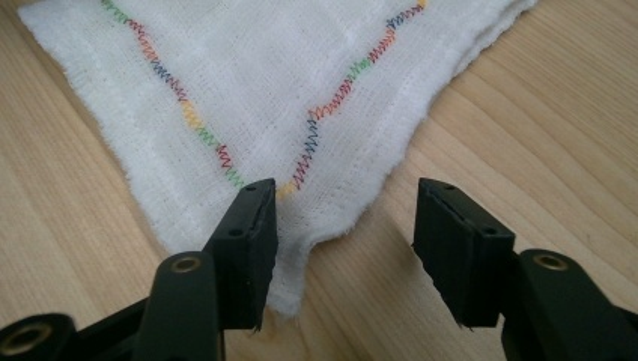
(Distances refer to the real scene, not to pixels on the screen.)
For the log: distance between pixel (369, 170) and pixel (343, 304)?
About 4.4 centimetres.
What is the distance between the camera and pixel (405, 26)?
About 14.4 centimetres.
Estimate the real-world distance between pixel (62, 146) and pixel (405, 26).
About 14.6 centimetres.
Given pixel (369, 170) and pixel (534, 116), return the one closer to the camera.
Pixel (369, 170).
